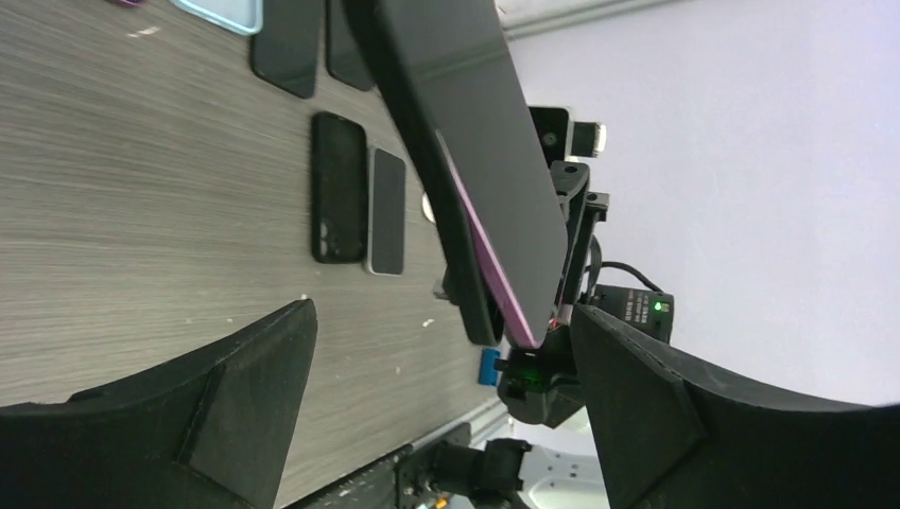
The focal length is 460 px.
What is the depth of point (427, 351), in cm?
63.5
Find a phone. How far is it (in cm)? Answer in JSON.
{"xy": [339, 170], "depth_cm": 47.3}
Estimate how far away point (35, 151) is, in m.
0.258
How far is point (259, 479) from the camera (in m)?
0.105
